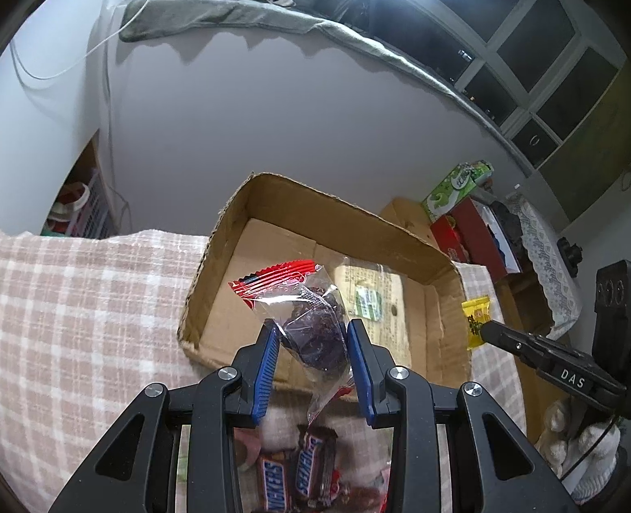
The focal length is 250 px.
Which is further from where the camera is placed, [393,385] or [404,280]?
[404,280]

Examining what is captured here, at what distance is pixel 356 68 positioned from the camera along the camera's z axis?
44.6 centimetres

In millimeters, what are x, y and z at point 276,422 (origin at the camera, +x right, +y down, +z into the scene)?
(-32, 137, 173)

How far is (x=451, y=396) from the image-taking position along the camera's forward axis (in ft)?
0.222

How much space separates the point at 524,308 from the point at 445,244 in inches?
36.72

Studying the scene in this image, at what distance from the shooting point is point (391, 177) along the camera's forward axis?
0.788 m

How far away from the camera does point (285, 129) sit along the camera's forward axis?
569 millimetres

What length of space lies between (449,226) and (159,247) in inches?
33.96

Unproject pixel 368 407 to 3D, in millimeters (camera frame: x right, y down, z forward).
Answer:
(17, 48, 68)

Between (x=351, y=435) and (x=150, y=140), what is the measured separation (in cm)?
71.1

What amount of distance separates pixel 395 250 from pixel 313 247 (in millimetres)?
94

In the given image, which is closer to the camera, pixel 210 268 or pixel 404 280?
pixel 210 268

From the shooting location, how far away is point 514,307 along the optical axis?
90.3 cm

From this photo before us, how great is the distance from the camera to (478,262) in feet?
2.328

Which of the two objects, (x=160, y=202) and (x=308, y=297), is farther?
(x=160, y=202)

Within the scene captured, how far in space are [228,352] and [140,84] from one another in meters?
0.581

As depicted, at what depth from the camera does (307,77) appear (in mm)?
452

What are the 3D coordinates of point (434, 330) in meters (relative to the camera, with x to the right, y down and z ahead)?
(0.144, 0.089, 0.269)

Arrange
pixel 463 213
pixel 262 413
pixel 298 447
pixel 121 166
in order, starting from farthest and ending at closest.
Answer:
pixel 463 213 > pixel 121 166 > pixel 298 447 > pixel 262 413

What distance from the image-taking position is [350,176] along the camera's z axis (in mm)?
755

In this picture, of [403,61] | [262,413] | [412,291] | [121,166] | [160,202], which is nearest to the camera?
[262,413]

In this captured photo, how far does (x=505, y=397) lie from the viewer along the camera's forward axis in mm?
278

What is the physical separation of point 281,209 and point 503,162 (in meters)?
1.000
